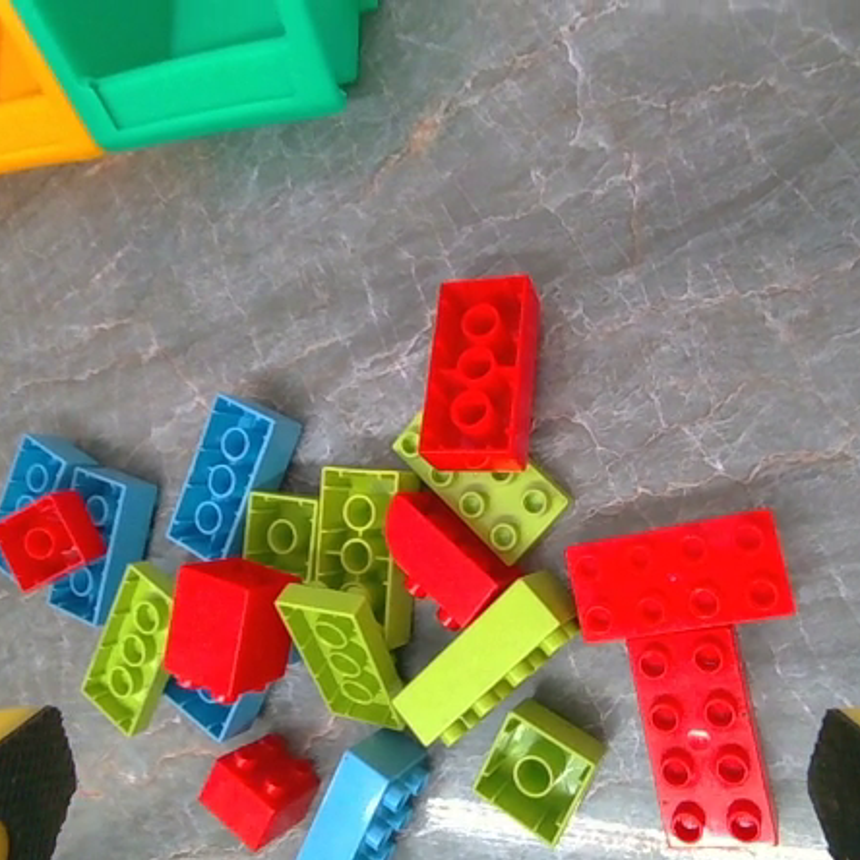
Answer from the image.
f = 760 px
Down or up in the picture: which way must the blue brick at (382, 773) go to end up at the lime brick at (529, 624)?
up
To reach the lime brick at (529, 624) in this image, which way should the red lego at (481, 367) go vertically?
down
To get to the blue brick at (382, 773) in this view, which way must the lime brick at (529, 624) slide, left or right?
left
Given a maximum jaw aperture of 3.3 inches, is the red lego at (481, 367) too wide to be grasped between the jaws? Yes or no?
no
